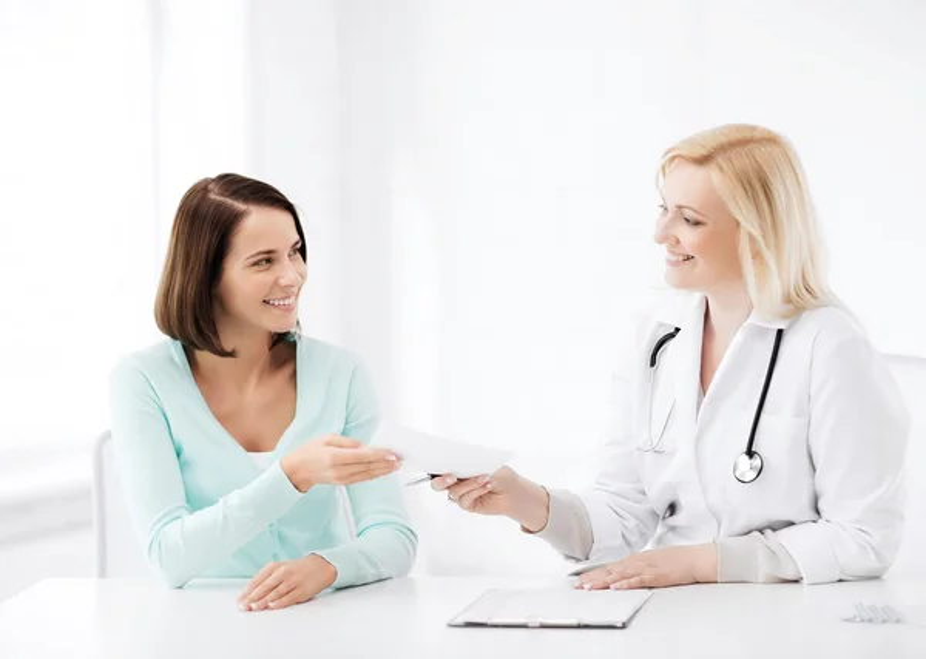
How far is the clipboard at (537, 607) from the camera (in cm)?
291.6
